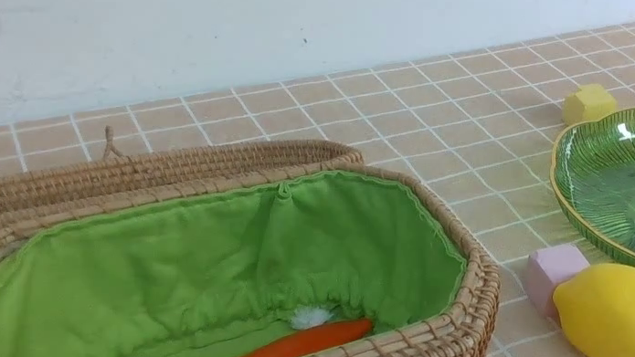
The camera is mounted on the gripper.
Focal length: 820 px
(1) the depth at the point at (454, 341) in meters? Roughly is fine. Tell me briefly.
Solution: Approximately 0.38 meters.
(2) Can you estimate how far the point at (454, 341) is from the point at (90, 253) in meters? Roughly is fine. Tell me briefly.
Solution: Roughly 0.20 meters in a straight line.
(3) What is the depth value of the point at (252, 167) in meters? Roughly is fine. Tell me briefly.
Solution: I'd estimate 0.60 meters.
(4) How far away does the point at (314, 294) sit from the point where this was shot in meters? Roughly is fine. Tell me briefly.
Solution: Depth: 0.51 meters.
